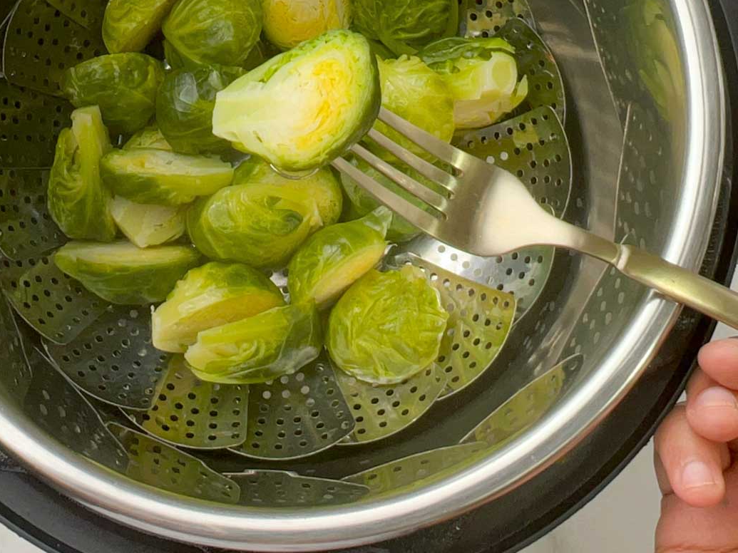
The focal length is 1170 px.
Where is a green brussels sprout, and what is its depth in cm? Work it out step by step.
Location: (303, 102)
Edges: (225, 139), (376, 68)
Span in pixels = √((376 − 225)² + (139 − 68)²) = 167 px
True span ≈ 4.7 cm
Distance = focal length × true span / span in pixels = 1170 × 4.7 / 167 = 32.9 cm
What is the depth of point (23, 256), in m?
0.36
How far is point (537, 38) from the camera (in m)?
0.38
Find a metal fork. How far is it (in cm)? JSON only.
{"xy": [519, 224], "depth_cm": 32.0}
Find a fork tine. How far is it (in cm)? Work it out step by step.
Location: (390, 198)
Edges: (334, 158), (436, 230)
Span in pixels = √((436 − 334)² + (230 − 158)²) = 125 px
True span ≈ 3.5 cm
Distance = focal length × true span / span in pixels = 1170 × 3.5 / 125 = 32.8 cm
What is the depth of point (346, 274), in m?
0.35
